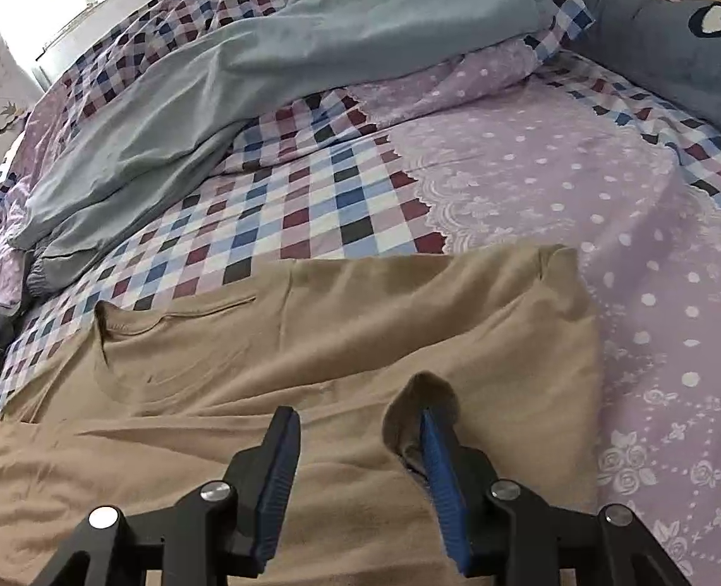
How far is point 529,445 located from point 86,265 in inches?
22.06

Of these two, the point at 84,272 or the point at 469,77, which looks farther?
the point at 84,272

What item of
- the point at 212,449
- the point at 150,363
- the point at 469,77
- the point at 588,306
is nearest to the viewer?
the point at 588,306

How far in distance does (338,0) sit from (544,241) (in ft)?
1.63

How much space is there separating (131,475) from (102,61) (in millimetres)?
835

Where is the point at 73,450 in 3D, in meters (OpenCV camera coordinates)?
(-0.206, 0.108, 0.205)

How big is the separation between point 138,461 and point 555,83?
60.4cm

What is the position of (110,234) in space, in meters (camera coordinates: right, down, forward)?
(-0.343, -0.085, 0.453)

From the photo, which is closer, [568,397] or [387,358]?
[568,397]

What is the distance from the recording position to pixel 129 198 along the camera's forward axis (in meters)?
0.49

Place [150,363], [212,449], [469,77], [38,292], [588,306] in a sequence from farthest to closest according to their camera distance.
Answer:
1. [38,292]
2. [469,77]
3. [150,363]
4. [212,449]
5. [588,306]

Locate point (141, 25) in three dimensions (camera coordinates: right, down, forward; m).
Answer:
(-0.453, -0.568, 0.571)

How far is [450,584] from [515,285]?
0.458 feet

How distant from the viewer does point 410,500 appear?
5.07 inches

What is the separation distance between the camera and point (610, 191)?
238 millimetres

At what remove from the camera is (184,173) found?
46.6 cm

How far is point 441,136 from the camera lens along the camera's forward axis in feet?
1.17

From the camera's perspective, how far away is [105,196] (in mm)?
494

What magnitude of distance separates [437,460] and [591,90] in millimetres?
506

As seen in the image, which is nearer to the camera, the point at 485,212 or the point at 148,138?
the point at 485,212

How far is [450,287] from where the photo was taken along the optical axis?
0.20 m

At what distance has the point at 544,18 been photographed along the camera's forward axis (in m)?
0.35

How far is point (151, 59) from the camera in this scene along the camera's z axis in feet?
1.88
